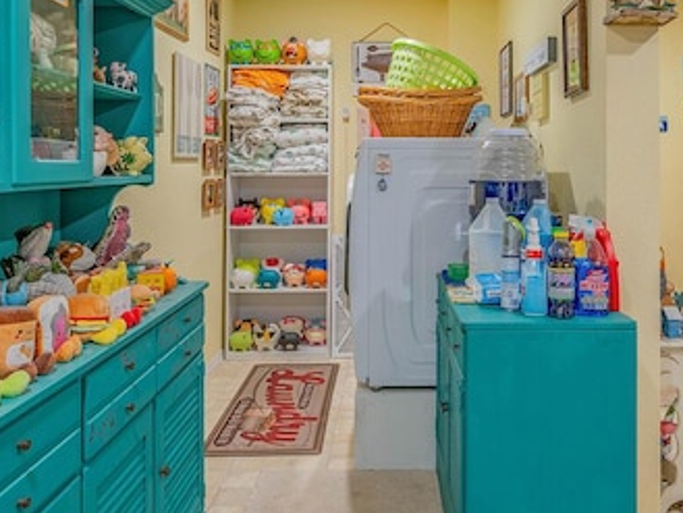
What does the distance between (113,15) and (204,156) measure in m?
1.94

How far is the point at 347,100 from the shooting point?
4719mm

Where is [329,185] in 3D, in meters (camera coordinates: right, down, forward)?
(-0.08, -0.51, 4.52)

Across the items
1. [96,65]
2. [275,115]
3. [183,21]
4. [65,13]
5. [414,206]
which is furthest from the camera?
[275,115]

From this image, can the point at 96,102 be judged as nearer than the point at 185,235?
Yes

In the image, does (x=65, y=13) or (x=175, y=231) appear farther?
(x=175, y=231)

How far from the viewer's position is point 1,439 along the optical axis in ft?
4.02

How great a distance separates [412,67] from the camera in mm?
2798

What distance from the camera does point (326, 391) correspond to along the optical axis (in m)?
3.98

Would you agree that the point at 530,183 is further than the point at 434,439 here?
No

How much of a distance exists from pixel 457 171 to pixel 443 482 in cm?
124

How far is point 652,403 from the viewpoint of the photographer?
2.24m

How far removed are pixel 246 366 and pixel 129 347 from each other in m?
2.85

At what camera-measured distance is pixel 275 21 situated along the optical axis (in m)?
4.66

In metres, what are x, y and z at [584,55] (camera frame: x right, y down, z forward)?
(0.92, -0.76, 2.30)

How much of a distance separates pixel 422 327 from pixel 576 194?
0.86 meters

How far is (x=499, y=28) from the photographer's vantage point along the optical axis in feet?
13.9

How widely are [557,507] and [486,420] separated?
0.33 meters

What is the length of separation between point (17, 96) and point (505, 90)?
3.23 m

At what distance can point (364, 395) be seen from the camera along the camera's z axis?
2.93 metres

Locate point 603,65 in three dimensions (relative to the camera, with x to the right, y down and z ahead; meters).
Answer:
(0.92, -0.67, 2.13)

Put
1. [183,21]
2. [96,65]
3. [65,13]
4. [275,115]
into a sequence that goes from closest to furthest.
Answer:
[65,13] → [96,65] → [183,21] → [275,115]

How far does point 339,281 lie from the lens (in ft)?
15.2
